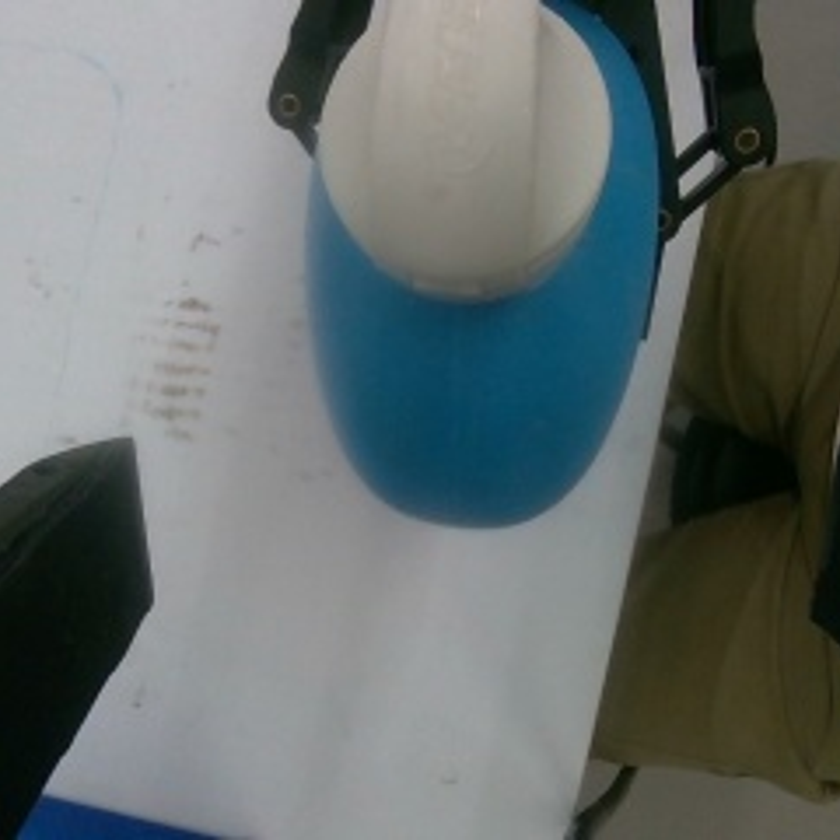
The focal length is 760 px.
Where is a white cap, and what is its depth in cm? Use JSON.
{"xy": [467, 103], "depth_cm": 8.3}
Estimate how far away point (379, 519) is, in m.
0.382
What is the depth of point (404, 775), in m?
0.377
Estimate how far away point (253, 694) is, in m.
0.383
